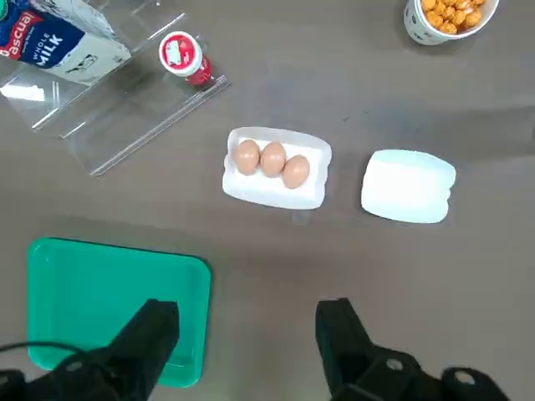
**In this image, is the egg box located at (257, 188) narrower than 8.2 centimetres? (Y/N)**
N

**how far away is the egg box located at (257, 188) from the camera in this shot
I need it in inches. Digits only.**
22.0

